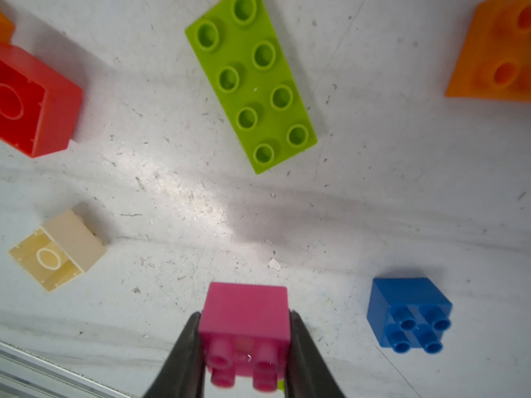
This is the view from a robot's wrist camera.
### If the blue brick at (410, 308) and the pink square plastic brick at (244, 324) were slid sideways until both sat on one line of sight from the camera, which would block the view of the other, the pink square plastic brick at (244, 324) or the blue brick at (410, 308)?
The pink square plastic brick.

### Should I advise someone starting from the pink square plastic brick at (244, 324) to search to the left in the image for the blue brick at (410, 308)?
No.

### From the camera's view, the blue brick at (410, 308) is on which side of the red square studded plastic brick at (20, 100): right or left?
Right.

### If a strip of tape covers one side edge of the picture far enough to hide the pink square plastic brick at (244, 324) but not the red square studded plastic brick at (20, 100), which edge is it on: left or right?
Right.

### With one ping from a sonar on the camera, would it pick up the echo off the pink square plastic brick at (244, 324) after the one off the blue brick at (410, 308)?
No.

